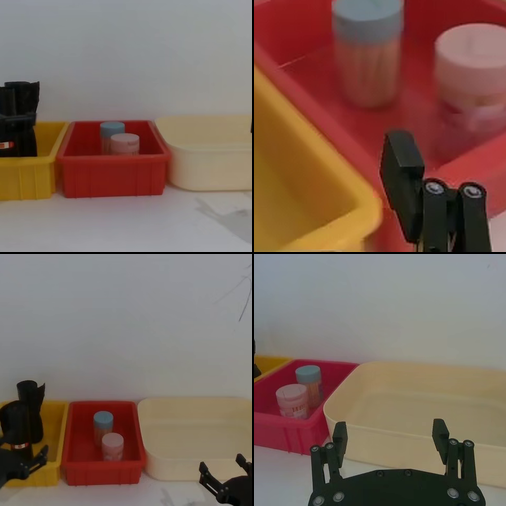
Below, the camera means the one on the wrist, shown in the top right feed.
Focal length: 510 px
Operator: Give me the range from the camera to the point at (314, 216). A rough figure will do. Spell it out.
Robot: Thirty-three centimetres
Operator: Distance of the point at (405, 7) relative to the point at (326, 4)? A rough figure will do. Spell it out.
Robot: Seven centimetres
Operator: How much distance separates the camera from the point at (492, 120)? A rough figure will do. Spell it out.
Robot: Thirty-five centimetres
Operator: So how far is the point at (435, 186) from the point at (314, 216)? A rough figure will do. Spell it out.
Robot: Eighteen centimetres
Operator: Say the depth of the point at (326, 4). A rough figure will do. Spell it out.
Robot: Forty-seven centimetres
